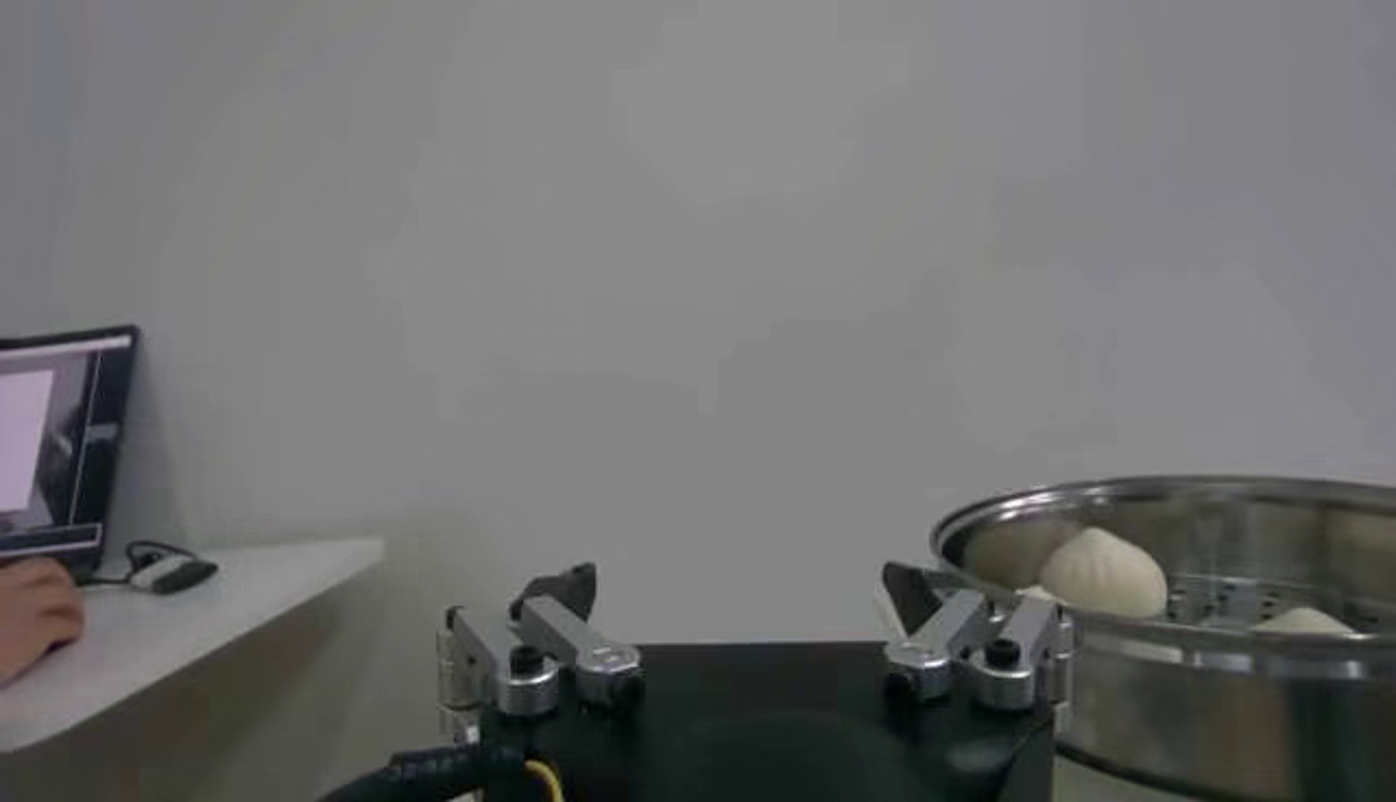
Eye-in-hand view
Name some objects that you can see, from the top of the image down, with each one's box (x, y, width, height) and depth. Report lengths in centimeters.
- black laptop: [0, 327, 140, 255], 67.4 cm
- metal steamer pot: [931, 475, 465, 325], 28.9 cm
- white steamed bun: [1040, 527, 127, 92], 47.0 cm

